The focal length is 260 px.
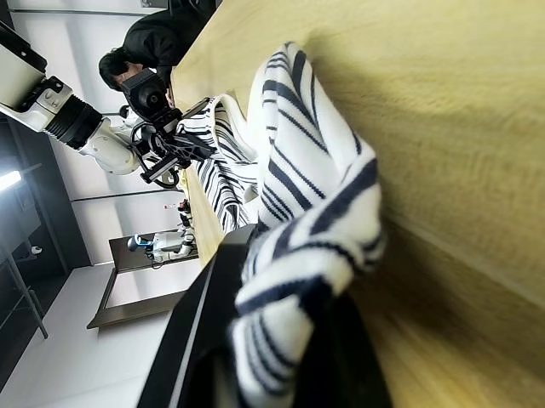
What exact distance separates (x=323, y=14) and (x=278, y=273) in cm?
10.7

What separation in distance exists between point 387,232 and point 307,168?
3.3 centimetres

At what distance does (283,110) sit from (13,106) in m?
0.40

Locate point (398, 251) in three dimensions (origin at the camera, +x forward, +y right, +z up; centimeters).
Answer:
(8.0, 3.9, -1.0)

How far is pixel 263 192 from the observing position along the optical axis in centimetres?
9.2

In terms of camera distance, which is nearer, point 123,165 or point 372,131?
point 372,131

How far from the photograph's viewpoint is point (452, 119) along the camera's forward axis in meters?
0.06

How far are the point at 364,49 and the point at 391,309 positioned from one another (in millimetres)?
86

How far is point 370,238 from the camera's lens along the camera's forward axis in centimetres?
5.5

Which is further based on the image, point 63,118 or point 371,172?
point 63,118

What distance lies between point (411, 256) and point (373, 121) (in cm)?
4.3

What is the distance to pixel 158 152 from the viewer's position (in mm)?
350

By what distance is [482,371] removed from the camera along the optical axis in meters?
0.06

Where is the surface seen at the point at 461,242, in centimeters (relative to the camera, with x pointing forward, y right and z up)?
(6.2, 4.5, -0.6)

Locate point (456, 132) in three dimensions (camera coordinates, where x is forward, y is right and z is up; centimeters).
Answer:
(6.0, 4.3, 2.0)

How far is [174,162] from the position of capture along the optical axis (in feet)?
1.09

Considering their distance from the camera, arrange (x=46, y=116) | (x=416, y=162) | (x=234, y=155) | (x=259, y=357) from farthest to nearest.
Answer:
(x=46, y=116), (x=234, y=155), (x=416, y=162), (x=259, y=357)

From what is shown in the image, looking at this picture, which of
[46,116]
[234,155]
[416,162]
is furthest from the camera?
[46,116]

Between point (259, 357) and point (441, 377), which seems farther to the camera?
point (441, 377)

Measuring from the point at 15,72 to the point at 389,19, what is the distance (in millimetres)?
407

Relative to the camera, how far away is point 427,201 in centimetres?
6.9

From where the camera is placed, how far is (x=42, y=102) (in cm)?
31.4

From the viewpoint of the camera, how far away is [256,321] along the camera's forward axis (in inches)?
2.01
